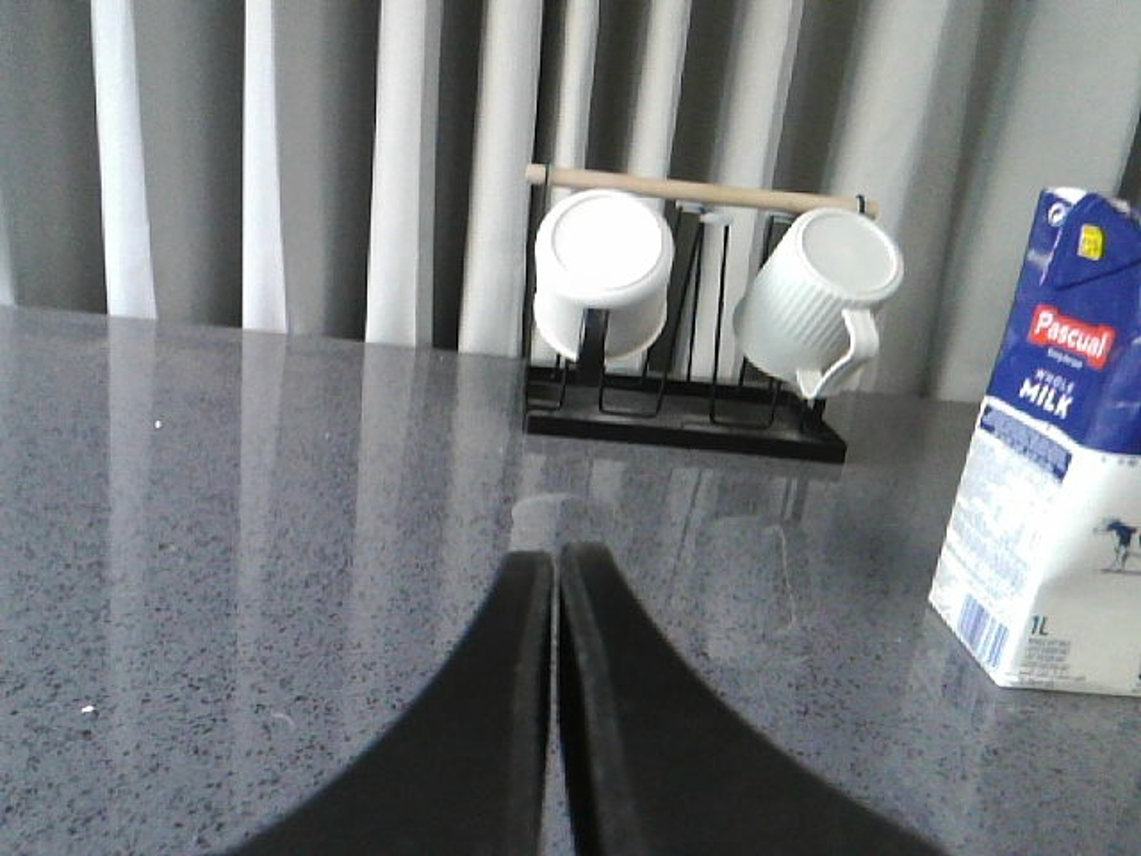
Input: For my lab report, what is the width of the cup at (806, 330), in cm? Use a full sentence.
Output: To grasp the cup at (806, 330), the gripper must open about 8.4 centimeters.
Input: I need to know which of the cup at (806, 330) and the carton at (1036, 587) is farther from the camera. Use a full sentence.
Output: As for the cup at (806, 330) and the carton at (1036, 587), the farther away is the cup.
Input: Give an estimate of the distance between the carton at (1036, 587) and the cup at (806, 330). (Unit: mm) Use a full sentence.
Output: The vector from the carton at (1036, 587) to the cup at (806, 330) has a length of 235 millimeters.
